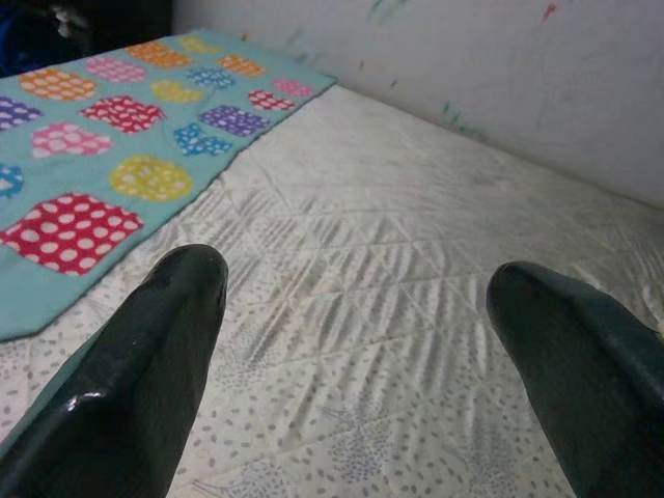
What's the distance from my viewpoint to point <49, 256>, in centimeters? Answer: 53.5
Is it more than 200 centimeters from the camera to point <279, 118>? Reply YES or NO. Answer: NO
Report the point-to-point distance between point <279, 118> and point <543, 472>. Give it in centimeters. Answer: 88.9
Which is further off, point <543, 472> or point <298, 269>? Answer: point <298, 269>
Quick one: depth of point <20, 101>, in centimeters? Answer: 78.2
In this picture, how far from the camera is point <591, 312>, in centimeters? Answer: 7.1
